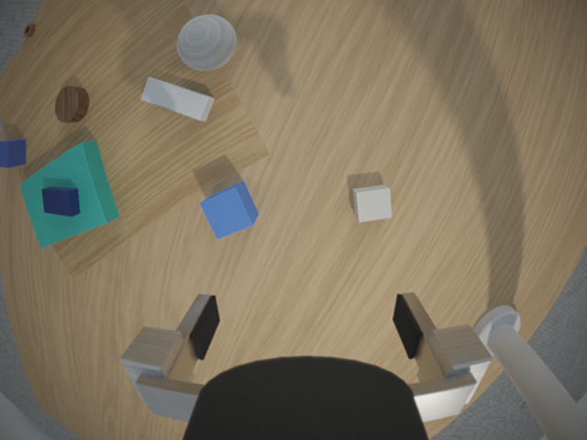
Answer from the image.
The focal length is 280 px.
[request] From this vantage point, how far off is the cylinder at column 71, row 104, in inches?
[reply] ~9.4 in
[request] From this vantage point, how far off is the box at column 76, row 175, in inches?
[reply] ~10.0 in
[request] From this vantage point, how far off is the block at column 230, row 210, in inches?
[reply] ~9.9 in
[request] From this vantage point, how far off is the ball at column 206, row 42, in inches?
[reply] ~7.7 in
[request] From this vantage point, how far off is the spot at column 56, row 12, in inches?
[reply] ~8.4 in
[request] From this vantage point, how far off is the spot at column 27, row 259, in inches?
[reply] ~12.9 in
